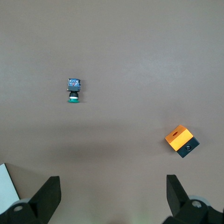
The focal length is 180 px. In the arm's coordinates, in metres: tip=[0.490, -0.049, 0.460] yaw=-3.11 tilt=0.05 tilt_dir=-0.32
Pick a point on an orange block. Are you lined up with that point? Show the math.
Orange block: at (181, 141)
Going straight down, the gripper lands at: (126, 116)
Offset right in the picture ≈ 0.172 m
Offset up in the picture ≈ -0.072 m
Picture right, in the arm's axes = (cos(yaw), sin(yaw)) = (cos(-3.11), sin(-3.11)) = (-1.000, -0.032)
Picture up, in the arm's axes = (-sin(yaw), cos(yaw)) = (0.032, -1.000)
Move = offset right × picture right + offset up × picture up = 0.172 × (-1.000, -0.032) + (-0.072) × (0.032, -1.000) = (-0.174, 0.066) m
New position = tip + move = (0.490, -0.049) + (-0.174, 0.066) = (0.316, 0.017) m
Distance to move = √((-0.174)² + 0.066²) = 0.186 m
Lined up (within 0.02 m)? 0.186 ≥ 0.02, so no
